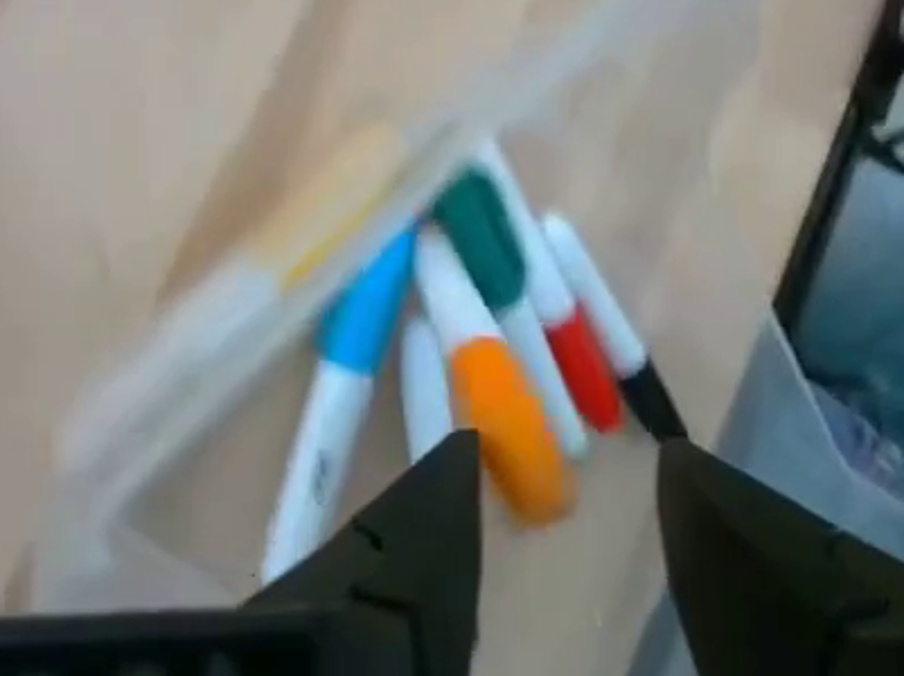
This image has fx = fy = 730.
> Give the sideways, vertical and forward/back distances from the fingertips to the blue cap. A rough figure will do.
4 centimetres left / 1 centimetre up / 4 centimetres forward
